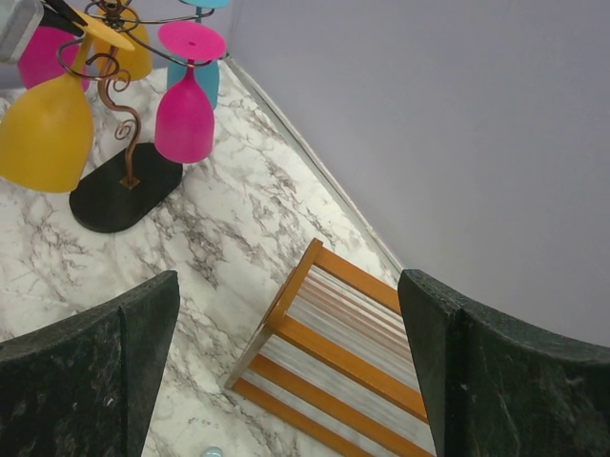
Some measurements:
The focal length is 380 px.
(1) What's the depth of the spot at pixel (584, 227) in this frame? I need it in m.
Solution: 0.507 m
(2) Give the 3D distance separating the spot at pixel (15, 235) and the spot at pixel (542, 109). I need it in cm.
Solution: 79.3 cm
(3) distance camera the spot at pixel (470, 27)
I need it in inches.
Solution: 20.7 in
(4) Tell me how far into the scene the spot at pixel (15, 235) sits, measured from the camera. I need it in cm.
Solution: 58.0 cm
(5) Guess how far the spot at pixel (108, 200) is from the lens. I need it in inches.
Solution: 25.3 in
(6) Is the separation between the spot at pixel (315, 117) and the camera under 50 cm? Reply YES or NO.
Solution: NO
